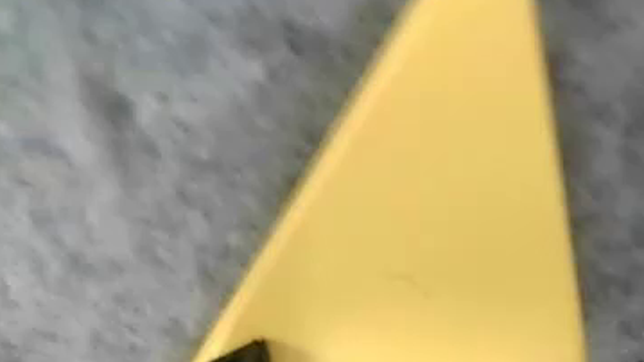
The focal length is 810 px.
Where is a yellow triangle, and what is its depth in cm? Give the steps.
Pixel: (409, 280)
Edges: (339, 118), (570, 256)
Span in the image = √((570 - 339)² + (256 - 118)²) = 269 px
Real span ≈ 3.7 cm
Distance from the camera = focal length · real span / span in the image = 810 · 3.7 / 269 = 11.1 cm
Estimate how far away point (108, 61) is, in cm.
11.2
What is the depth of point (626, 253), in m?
0.12
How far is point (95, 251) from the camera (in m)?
0.12
